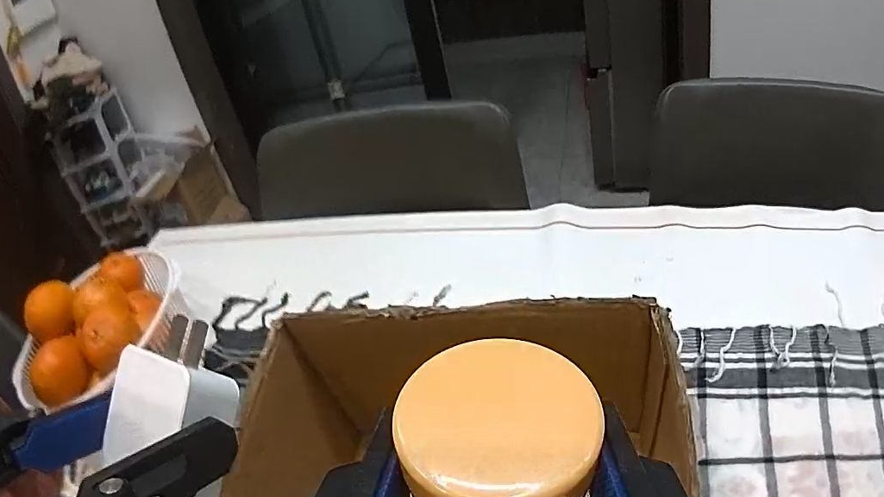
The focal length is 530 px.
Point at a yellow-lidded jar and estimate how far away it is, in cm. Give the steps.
Location: (499, 421)
Edge pixels: (392, 422), (587, 485)
Apparent size = sqrt((587 - 392)^2 + (485 - 422)^2) = 205 px
Physical size: about 3.8 cm
Distance from the camera = focal length * physical size / apparent size = 530 * 3.8 / 205 = 9.8 cm
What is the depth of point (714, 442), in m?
0.36
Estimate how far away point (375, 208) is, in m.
0.66
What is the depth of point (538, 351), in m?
0.11
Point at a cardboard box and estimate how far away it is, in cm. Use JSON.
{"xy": [327, 371], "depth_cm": 34.9}
